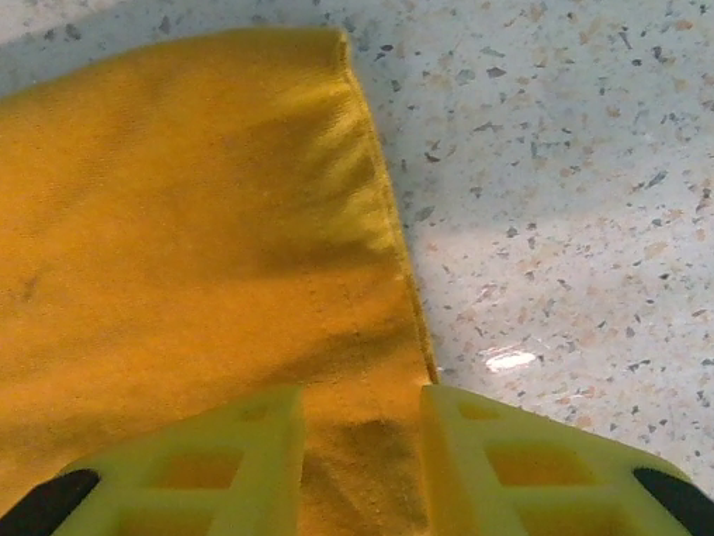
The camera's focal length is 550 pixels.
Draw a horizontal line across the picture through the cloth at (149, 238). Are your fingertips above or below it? Below.
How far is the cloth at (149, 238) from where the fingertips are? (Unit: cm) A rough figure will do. 6 centimeters.
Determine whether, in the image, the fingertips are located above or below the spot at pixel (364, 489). Above.
